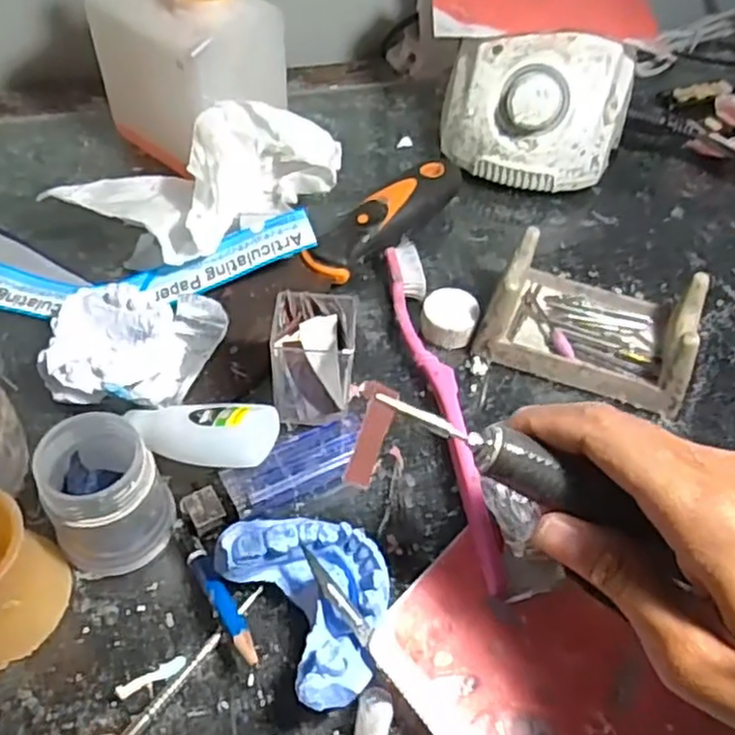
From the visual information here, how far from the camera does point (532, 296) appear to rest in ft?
1.209

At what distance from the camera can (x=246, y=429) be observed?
0.937 feet

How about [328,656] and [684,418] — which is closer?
[328,656]

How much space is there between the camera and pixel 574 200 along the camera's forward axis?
439mm

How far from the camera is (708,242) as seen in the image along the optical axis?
0.420 meters

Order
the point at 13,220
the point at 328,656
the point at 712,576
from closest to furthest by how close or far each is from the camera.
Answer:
the point at 712,576 < the point at 328,656 < the point at 13,220

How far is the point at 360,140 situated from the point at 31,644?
1.140ft

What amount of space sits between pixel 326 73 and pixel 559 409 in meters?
0.390

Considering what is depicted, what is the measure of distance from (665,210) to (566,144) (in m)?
0.080

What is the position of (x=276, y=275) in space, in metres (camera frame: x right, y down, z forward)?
(-0.047, -0.048, 0.369)

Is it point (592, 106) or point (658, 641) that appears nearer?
point (658, 641)

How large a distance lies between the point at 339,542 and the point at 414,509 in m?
0.049

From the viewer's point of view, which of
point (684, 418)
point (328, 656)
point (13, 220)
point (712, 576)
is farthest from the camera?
point (13, 220)

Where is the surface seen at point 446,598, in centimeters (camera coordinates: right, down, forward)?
(3.0, 8.8, 27.1)

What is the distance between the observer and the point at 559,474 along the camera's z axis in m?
0.219

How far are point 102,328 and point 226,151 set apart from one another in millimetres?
113

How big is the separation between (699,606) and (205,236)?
266mm

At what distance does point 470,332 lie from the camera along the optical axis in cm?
34.7

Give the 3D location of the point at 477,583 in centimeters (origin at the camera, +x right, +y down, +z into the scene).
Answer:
(4.2, 8.3, 27.4)

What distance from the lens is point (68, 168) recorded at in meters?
0.431

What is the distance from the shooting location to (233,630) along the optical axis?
0.818ft

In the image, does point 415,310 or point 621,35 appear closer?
point 415,310

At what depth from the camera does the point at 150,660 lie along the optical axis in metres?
0.253
